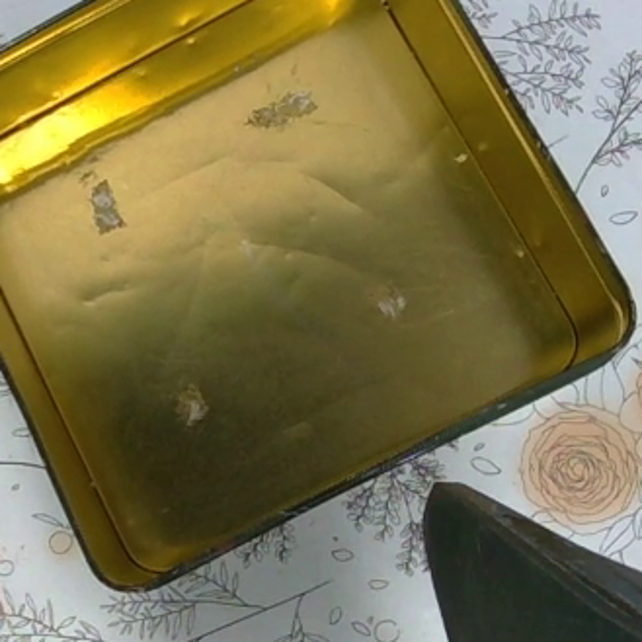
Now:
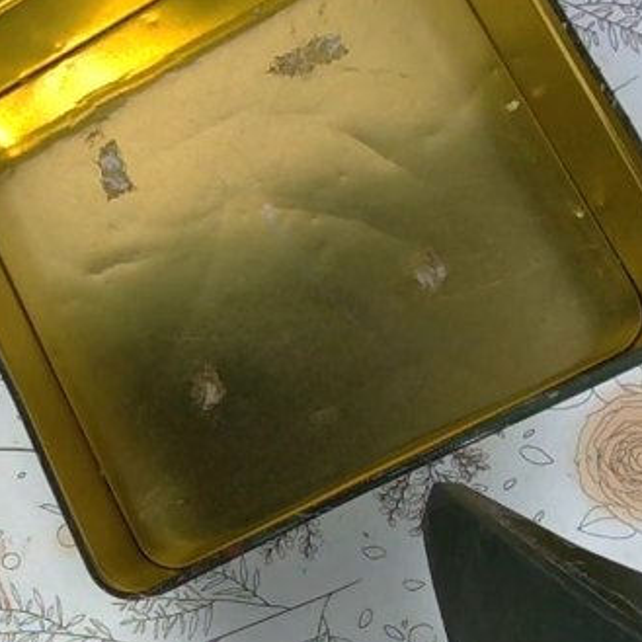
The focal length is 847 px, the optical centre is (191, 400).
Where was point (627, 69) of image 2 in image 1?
[558, 129]
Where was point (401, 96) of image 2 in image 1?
[364, 148]
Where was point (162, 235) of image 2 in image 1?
[150, 266]
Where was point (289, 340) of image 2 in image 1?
[266, 362]
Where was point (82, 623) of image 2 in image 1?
[73, 625]
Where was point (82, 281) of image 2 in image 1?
[76, 307]
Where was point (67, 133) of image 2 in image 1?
[61, 172]
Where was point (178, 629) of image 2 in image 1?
[163, 629]
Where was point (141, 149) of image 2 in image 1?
[131, 189]
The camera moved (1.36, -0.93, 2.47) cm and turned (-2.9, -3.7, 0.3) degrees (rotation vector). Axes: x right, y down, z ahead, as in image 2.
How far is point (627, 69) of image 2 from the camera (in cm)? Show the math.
In image 1: (558, 129)
Lens distortion: small
With the camera's turn undone = (558, 129) rotated by (2.9, 3.7, -0.3) degrees = (631, 69)
Parallax in x = 631 - 627 = 4 px, too small to triangulate
Estimated depth ≈ 25.1 cm
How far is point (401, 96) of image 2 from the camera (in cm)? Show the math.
In image 1: (364, 148)
Lens distortion: small
With the camera's turn undone = (364, 148) rotated by (2.9, 3.7, -0.3) degrees = (424, 95)
Parallax in x = 424 - 401 = 23 px
Pixels from centre = 424 - 191 = 233 px
Depth = (focal length · move right - pixels from centre · move ahead) / parallax = (847 · 1.36 - 233 · 2.47) / 23 = (1151.92 - 575.51) / 23 = 576.41 / 23 = 25.1 cm
